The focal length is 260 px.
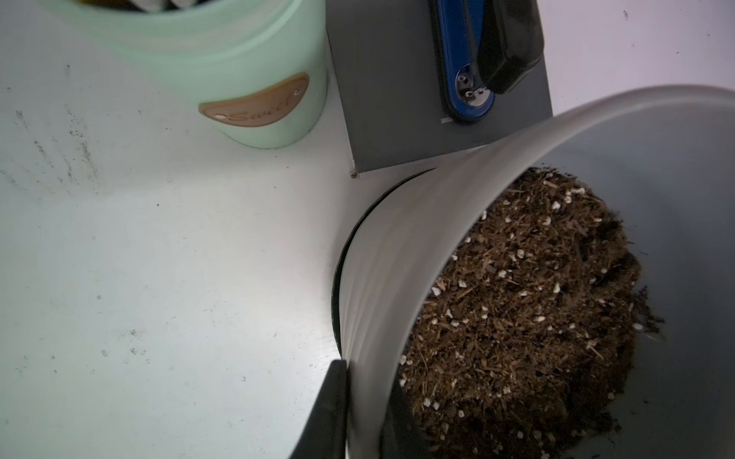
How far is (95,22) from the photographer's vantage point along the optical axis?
69 millimetres

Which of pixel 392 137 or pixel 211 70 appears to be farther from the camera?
pixel 392 137

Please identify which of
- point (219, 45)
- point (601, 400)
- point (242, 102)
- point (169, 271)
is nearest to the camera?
point (219, 45)

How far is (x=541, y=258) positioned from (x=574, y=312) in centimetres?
3.9

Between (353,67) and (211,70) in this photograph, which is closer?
(211,70)

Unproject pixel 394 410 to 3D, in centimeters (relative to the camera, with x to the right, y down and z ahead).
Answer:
(0.8, 4.6, 6.8)

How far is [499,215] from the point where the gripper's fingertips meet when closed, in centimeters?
10.1

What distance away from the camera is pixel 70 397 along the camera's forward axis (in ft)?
0.696

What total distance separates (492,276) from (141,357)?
0.923 feet

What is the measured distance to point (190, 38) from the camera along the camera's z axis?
77 mm

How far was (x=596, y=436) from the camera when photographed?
150 mm

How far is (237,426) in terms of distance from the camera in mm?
233

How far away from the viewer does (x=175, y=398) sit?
0.223 m

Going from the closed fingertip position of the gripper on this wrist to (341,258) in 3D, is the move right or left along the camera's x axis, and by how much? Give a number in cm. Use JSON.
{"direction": "left", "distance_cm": 2.0}

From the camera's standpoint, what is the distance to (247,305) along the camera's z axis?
226mm

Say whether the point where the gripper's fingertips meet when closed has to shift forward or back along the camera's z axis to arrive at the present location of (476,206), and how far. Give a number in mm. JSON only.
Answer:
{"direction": "back", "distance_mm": 30}

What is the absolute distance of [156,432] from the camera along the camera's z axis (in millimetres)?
223

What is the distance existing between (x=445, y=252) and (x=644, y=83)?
1.224 feet

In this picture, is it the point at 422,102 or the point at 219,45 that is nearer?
the point at 219,45

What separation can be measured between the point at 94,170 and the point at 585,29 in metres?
0.459

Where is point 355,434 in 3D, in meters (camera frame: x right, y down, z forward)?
(-0.002, 0.052, 0.069)

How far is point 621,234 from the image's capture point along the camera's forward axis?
146 millimetres

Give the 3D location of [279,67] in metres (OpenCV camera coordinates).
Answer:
(-0.037, -0.066, 0.113)

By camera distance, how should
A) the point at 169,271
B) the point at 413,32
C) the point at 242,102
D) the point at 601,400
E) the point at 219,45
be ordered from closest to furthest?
1. the point at 219,45
2. the point at 242,102
3. the point at 601,400
4. the point at 413,32
5. the point at 169,271

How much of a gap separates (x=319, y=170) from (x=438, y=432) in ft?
0.648

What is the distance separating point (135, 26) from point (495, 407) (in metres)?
0.223

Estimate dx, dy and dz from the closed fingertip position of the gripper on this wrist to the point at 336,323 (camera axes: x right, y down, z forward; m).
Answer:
(-0.025, 0.033, 0.143)
